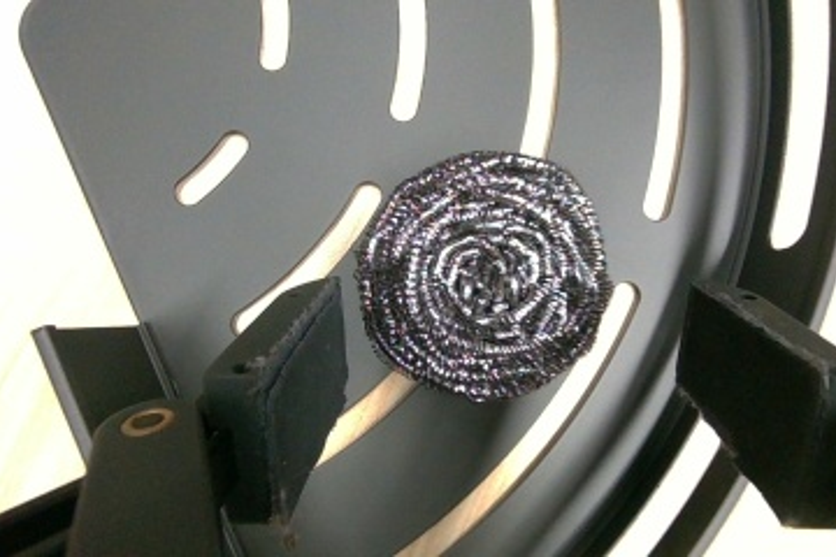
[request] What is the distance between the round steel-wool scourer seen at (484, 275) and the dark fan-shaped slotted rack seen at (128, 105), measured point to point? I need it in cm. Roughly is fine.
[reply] 12 cm
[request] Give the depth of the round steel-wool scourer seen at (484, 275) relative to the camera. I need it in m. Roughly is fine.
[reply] 0.11 m
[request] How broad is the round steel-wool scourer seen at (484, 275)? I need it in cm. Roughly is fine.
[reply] 6 cm
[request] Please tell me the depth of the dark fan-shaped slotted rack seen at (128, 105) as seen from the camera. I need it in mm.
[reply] 143 mm
